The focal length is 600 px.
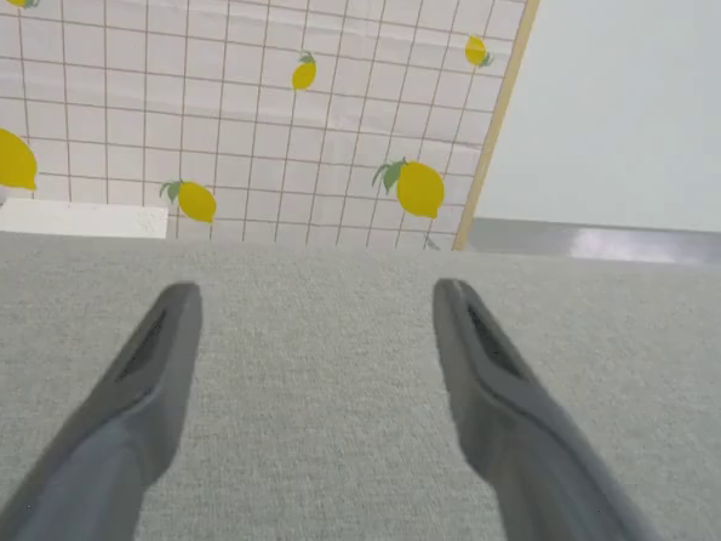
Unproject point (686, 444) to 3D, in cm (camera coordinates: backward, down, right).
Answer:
(-25.2, 7.0, 13.0)

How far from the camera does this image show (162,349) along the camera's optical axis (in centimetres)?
8.6

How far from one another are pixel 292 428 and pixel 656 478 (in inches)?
5.35

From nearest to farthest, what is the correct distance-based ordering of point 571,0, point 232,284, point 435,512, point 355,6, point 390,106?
point 435,512 → point 232,284 → point 355,6 → point 390,106 → point 571,0

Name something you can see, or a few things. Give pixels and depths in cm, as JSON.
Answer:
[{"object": "lemon-printed wall", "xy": [4, 86], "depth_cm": 67.3}]

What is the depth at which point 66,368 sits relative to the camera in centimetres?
21.6

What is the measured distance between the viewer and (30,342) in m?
0.224

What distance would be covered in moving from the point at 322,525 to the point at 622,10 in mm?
1085

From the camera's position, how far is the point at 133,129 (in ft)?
2.436

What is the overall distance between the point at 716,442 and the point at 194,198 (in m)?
0.695

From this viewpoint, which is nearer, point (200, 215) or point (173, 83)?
point (173, 83)

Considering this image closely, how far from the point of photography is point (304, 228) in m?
0.877

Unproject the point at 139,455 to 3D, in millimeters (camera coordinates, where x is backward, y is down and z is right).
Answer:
(-76, 25, -29)

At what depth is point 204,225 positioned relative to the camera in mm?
839

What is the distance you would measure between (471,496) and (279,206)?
2.265 feet

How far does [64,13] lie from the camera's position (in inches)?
25.66

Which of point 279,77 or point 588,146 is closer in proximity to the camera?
point 279,77

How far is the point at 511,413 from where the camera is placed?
79mm
